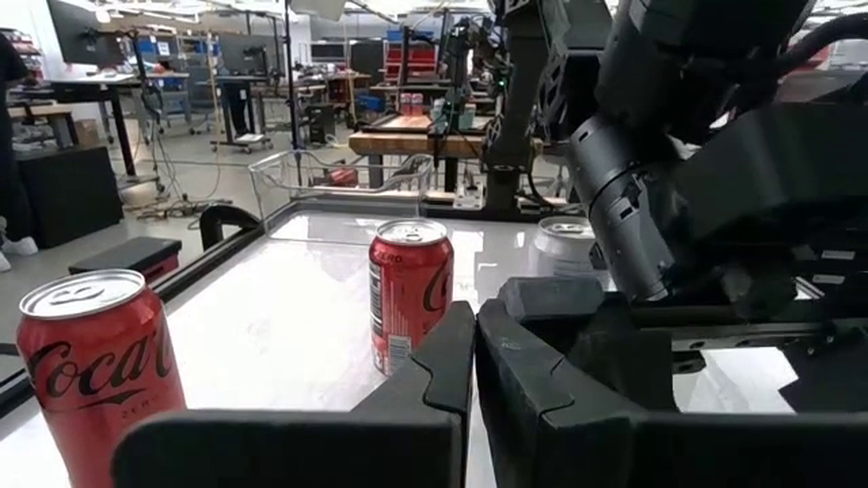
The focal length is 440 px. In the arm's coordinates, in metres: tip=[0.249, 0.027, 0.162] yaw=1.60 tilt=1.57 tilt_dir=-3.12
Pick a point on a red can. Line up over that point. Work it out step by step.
Red can: at (95, 343)
Spot straight below the gripper: below the picture
Error right in the picture ≈ -0.184 m
Error up in the picture ≈ 0.096 m
Picture right, in the arm's axes = (cos(yaw), sin(yaw)) = (cos(1.60), sin(1.60)) = (-0.029, 1.000)
Picture up, in the arm's axes = (-sin(yaw), cos(yaw)) = (-1.000, -0.029)
Move = error right · picture right + error up · picture up = -0.184 · (-0.029, 1.000) + 0.096 · (-1.000, -0.029) = (-0.091, -0.187) m
Goal = tip + move = (0.249, 0.027) + (-0.091, -0.187) = (0.158, -0.160) m
Distance to move = √((-0.091)² + (-0.187)²) = 0.208 m
Lined up already (within 0.02 m)? 0.208 ≥ 0.02, so no
